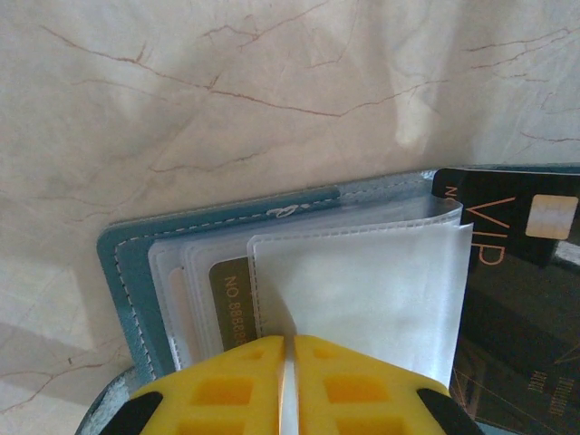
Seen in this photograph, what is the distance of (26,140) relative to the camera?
0.227 feet

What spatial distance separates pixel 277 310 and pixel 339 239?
0.075ft

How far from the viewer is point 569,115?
0.103 meters

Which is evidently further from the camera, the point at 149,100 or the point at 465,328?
the point at 465,328

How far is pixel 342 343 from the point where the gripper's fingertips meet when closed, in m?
0.015

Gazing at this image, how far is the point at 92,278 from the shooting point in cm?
8.4

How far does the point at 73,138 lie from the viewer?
0.234ft

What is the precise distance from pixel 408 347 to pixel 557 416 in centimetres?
4.7

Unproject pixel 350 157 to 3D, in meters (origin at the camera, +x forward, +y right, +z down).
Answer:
(0.089, 0.016, -0.015)

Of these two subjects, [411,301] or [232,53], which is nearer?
[232,53]

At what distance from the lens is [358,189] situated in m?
0.092

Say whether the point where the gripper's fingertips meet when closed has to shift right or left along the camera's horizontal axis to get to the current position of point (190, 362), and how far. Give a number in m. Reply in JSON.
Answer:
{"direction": "left", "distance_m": 0.025}

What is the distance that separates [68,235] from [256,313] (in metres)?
0.046

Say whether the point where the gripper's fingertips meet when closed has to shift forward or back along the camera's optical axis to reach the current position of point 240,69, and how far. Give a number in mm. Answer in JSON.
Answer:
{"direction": "back", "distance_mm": 18}

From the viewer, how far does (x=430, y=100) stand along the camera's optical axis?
89 mm

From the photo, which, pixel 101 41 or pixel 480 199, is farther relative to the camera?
pixel 480 199

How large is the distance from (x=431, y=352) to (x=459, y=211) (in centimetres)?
4.3

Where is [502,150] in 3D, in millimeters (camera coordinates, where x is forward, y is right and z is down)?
(101, 63, -19)

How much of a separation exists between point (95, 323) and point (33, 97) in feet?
0.176

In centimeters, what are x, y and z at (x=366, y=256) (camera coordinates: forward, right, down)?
(8.6, 2.0, 0.9)

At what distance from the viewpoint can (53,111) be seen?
69 millimetres

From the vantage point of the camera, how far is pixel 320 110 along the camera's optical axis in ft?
0.271

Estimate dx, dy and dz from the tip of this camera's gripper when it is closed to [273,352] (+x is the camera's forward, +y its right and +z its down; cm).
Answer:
(-1.4, -0.3, -0.6)

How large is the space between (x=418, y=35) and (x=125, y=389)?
0.377 feet

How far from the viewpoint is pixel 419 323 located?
9.7cm
